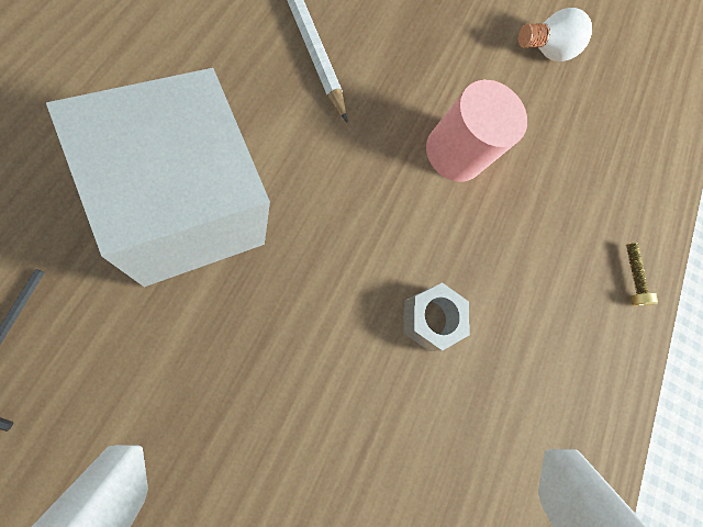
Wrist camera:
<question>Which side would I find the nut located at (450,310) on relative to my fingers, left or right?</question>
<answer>Right.</answer>
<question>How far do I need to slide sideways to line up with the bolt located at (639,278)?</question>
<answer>0.155 m to the right.</answer>
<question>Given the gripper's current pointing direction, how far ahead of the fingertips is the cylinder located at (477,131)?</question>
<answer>0.120 m.</answer>
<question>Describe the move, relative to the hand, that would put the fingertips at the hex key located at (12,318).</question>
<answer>0.122 m to the left, 0.000 m up and 0.075 m forward.</answer>
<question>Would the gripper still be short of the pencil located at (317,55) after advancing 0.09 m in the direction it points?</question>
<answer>Yes.</answer>
